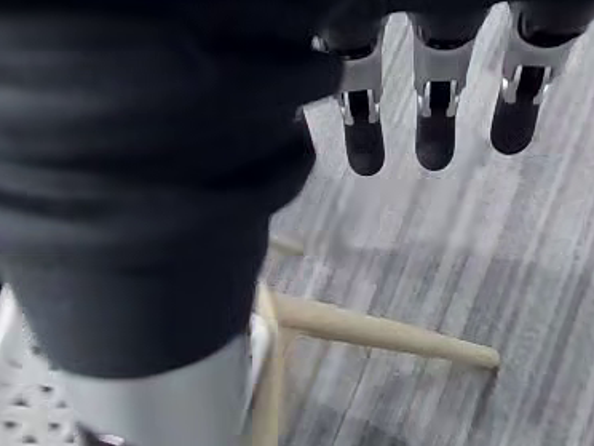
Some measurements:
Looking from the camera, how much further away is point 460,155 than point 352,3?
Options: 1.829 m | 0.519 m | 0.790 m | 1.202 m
0.790 m

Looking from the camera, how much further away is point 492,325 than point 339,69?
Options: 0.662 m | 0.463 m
0.662 m

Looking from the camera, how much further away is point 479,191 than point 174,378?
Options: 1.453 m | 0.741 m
0.741 m

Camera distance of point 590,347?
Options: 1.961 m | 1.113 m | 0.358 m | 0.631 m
0.631 m

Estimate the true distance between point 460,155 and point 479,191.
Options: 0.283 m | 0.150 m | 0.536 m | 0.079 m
0.079 m

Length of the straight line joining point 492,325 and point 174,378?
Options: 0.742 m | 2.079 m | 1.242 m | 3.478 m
0.742 m

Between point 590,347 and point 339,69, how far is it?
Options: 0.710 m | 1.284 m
0.710 m

